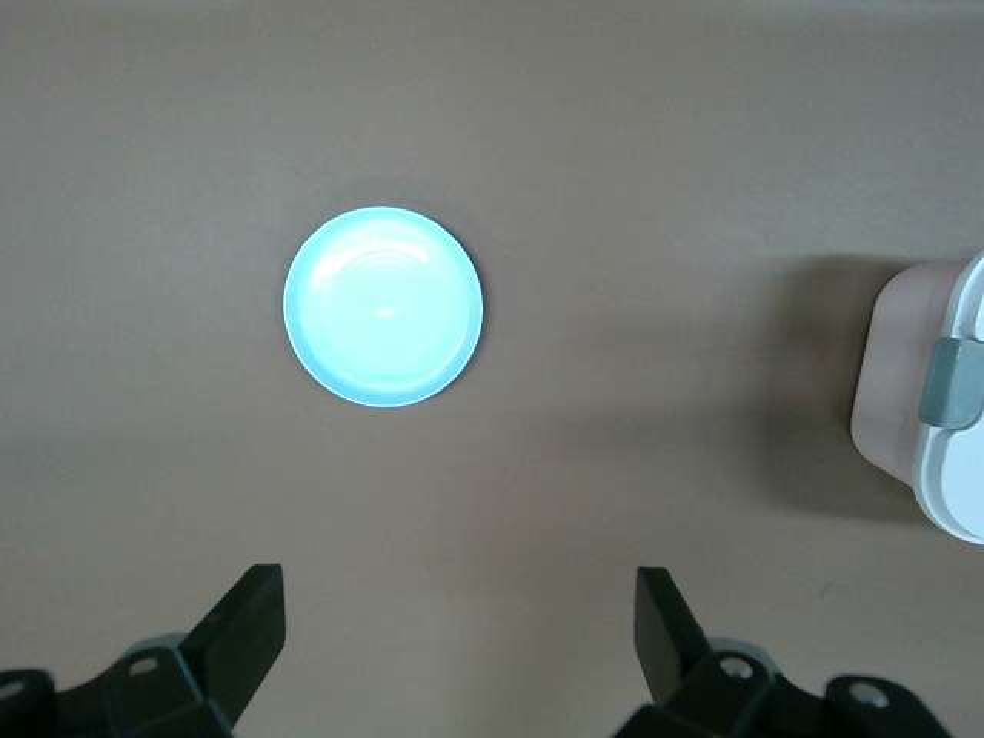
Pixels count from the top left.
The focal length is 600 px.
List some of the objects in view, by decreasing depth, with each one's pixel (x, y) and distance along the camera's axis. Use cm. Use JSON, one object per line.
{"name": "light blue plate", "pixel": [383, 306], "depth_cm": 56.8}
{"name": "white plastic container", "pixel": [918, 411], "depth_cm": 43.8}

